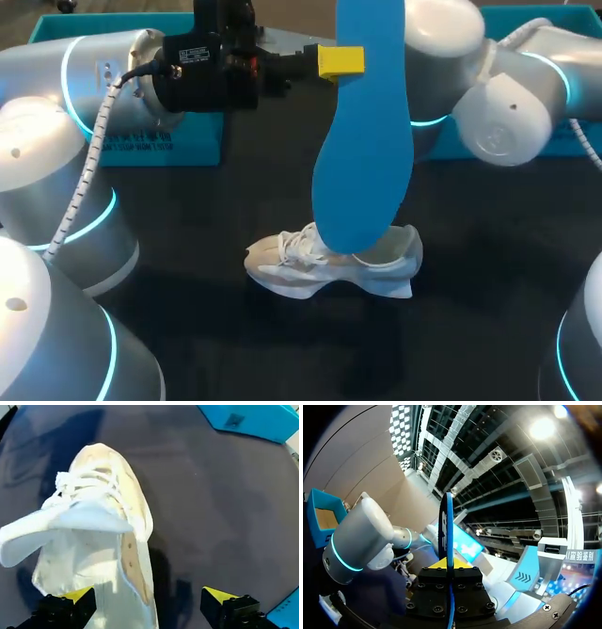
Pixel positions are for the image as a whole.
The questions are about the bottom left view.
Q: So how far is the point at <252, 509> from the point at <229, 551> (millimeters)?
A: 97 mm
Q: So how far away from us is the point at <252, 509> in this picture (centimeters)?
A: 22.6 cm
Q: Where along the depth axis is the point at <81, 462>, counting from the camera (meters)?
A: 0.158 m
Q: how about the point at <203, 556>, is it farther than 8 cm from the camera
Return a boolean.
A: true
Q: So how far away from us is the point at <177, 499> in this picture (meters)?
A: 0.223 m
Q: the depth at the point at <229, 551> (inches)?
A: 8.1 in
